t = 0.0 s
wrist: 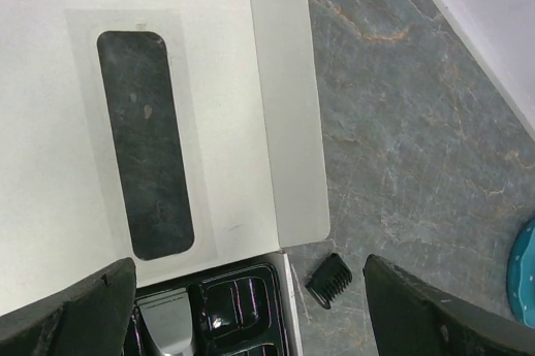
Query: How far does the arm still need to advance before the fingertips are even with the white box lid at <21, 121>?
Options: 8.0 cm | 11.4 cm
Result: 11.4 cm
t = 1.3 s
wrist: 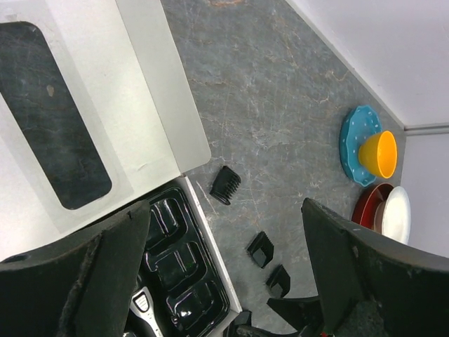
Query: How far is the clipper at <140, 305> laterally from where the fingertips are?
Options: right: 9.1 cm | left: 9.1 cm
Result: left: 9.1 cm
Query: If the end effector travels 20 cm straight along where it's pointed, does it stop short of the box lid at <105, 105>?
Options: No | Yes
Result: No
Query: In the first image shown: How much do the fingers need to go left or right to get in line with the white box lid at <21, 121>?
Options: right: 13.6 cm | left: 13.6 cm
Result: left: 13.6 cm
